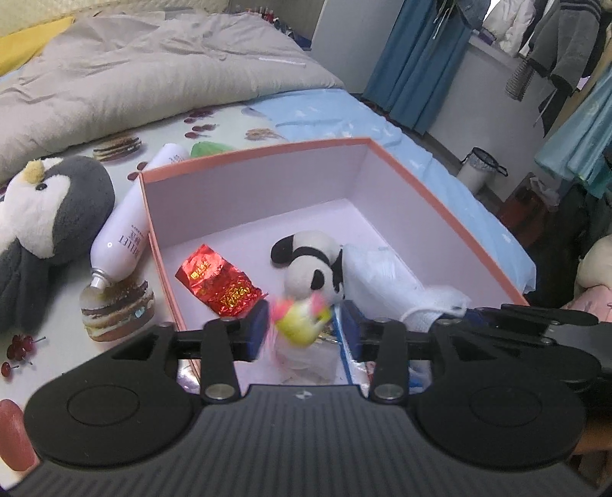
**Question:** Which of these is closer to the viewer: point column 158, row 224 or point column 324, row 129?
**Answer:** Point column 158, row 224

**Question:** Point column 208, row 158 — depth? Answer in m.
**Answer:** About 0.265 metres

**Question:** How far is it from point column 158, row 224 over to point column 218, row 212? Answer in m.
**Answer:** About 0.074 metres

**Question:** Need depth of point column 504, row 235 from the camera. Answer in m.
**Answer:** About 0.539 metres

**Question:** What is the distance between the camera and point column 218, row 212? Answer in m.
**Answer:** About 0.323 metres

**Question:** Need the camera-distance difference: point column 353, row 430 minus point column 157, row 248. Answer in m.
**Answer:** About -0.135 metres

